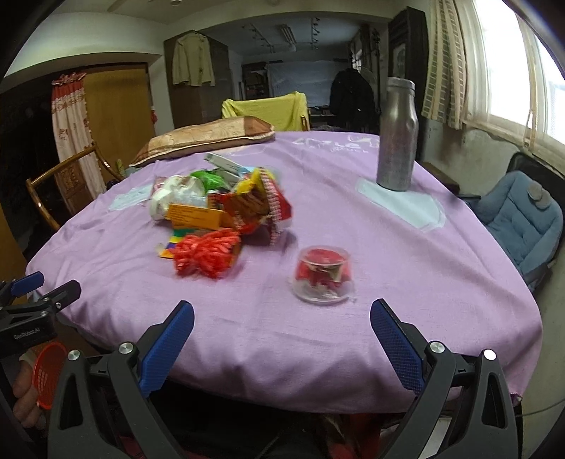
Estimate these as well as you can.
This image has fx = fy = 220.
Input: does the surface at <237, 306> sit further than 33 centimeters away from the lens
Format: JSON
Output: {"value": false}
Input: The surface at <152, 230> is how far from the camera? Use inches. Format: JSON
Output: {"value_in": 11}
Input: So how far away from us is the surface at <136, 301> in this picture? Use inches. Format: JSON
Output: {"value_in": 7}
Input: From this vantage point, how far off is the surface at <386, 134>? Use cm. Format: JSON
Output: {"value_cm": 31}
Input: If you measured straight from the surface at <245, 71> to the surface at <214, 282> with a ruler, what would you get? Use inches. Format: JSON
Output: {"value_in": 224}
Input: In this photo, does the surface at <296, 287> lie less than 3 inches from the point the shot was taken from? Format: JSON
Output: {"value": false}
